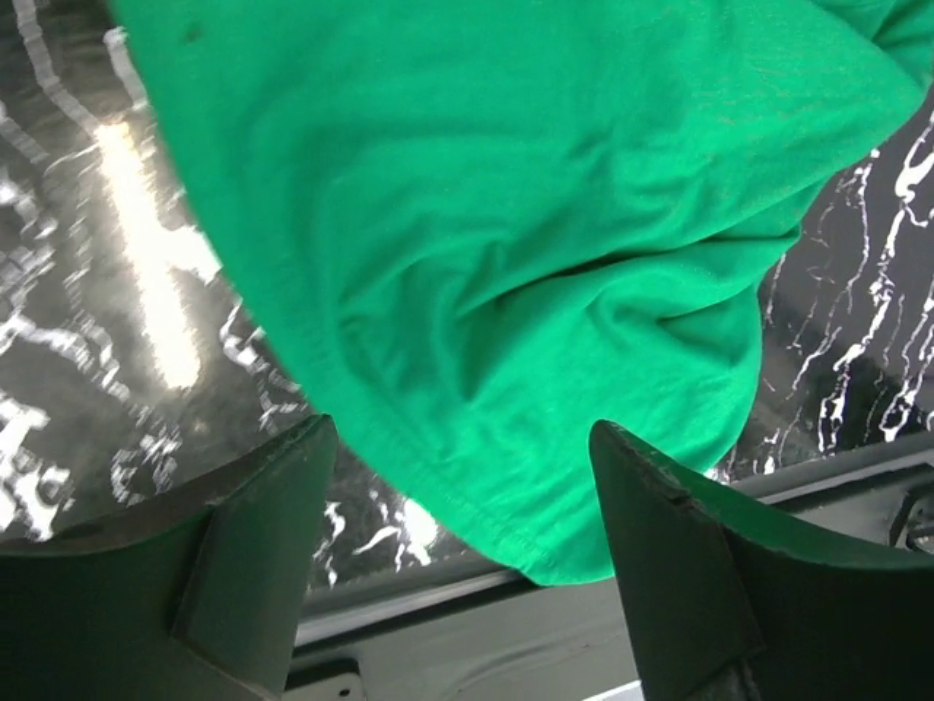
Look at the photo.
How far would my fingertips travel in a straight line to get to the green cloth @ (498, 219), in cm?
=> 10.8
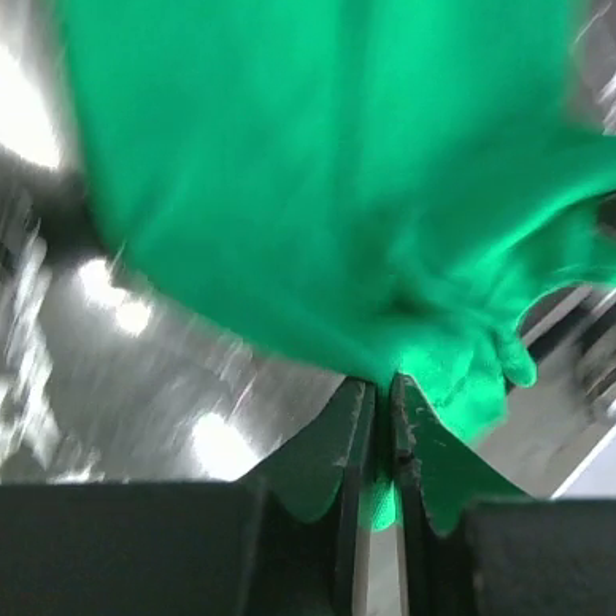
How far would my fingertips travel in a straight line to get to the green cloth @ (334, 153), in cm?
=> 9.0
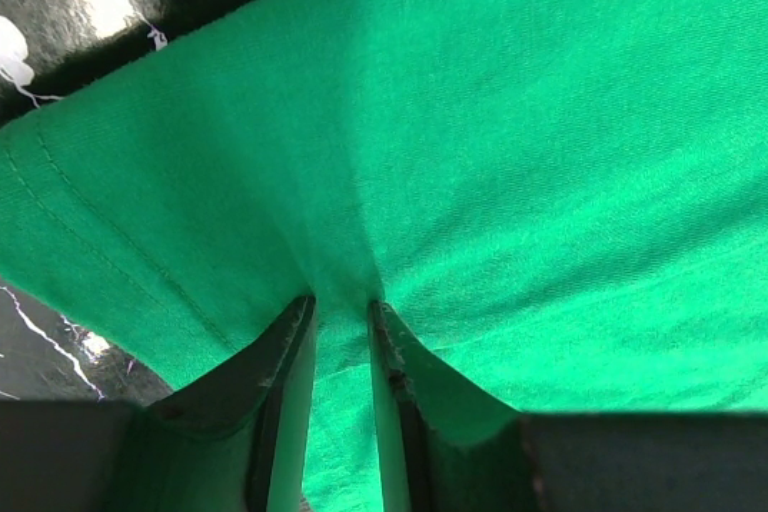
How far would my fingertips travel in a straight line to get to the green cloth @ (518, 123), in cm?
=> 6.6
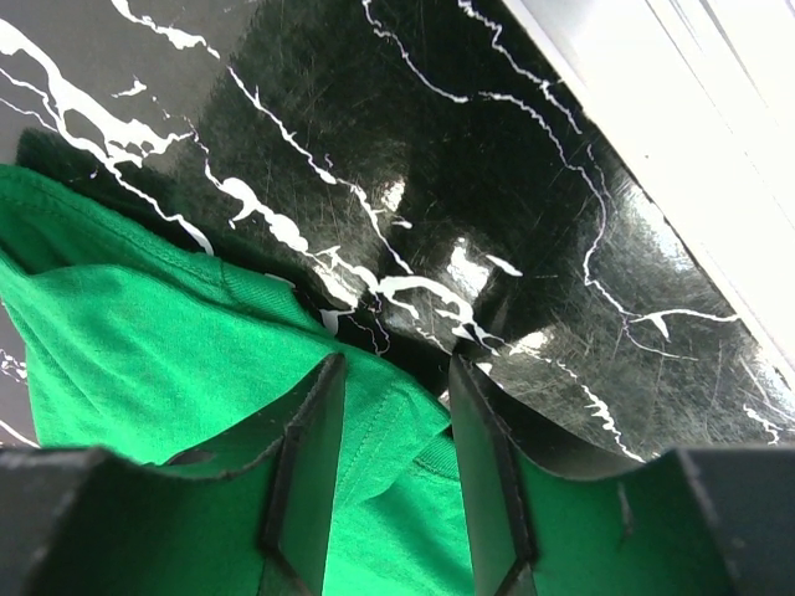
How far would my fingertips travel in a straight line to get to the green cloth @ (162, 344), in cm?
=> 7.6
